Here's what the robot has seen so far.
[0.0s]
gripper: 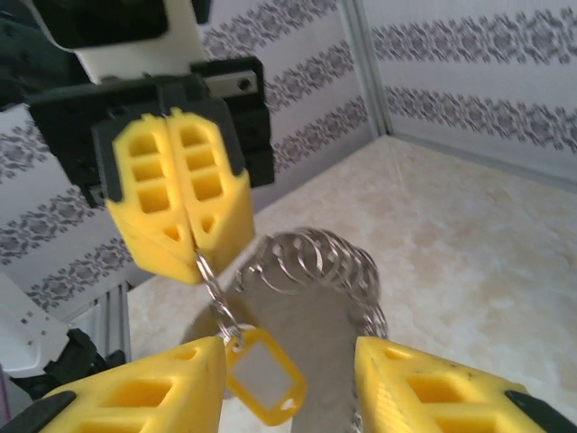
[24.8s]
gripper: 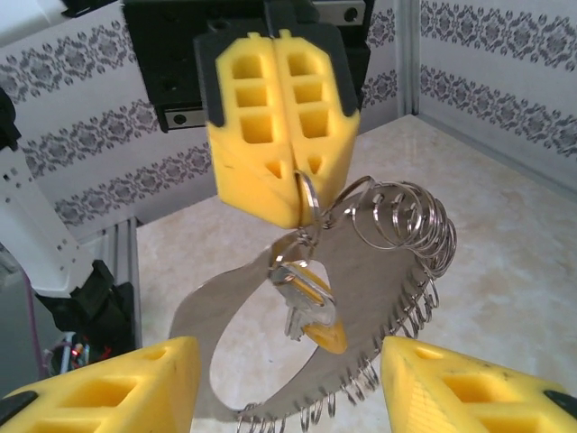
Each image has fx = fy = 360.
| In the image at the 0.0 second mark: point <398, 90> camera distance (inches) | 31.7 |
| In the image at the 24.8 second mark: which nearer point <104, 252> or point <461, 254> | point <461, 254> |
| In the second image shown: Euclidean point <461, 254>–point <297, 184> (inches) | 19.6 |
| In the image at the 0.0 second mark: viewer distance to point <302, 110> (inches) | 32.4 |
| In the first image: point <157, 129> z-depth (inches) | 5.3 |
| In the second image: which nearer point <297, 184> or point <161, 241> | point <297, 184> |
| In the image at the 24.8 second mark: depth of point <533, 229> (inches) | 21.0 |
